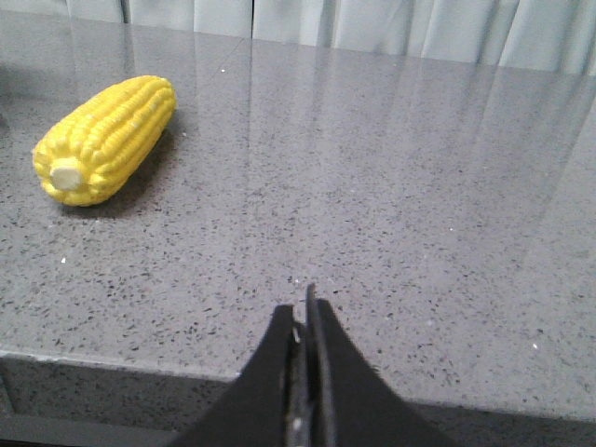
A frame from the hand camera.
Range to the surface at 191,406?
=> 187 millimeters
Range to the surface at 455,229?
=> 292 millimeters
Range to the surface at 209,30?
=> 725 millimeters
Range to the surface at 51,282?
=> 216 millimeters
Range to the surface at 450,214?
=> 308 millimeters
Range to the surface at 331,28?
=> 724 millimeters
